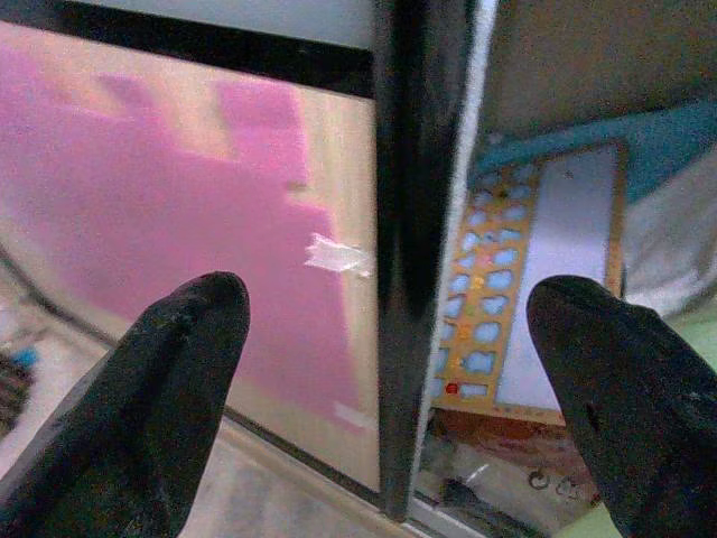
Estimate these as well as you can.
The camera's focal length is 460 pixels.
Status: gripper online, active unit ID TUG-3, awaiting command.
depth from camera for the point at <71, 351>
About 91.8 cm
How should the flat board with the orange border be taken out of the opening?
Grip it gently by an edge and slide it out slowly so it doesn't bend or snag on the items around it.
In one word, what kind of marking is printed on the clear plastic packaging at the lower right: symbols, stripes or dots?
Symbols
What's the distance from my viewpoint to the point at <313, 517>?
About 72.1 cm
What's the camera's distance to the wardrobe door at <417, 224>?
About 22.0 cm
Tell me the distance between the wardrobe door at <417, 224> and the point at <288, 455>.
About 59.0 cm
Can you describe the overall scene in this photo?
Two dark gripper fingers reach in from the bottom corners toward a cabinet or wardrobe with a black frame. On the left is a panel with a pink design on a pale background, and on the right an opening shows an orange-bordered board, a plastic bag and some fabric-like items. The picture is grainy and a little blurry.
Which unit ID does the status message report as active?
TUG-3
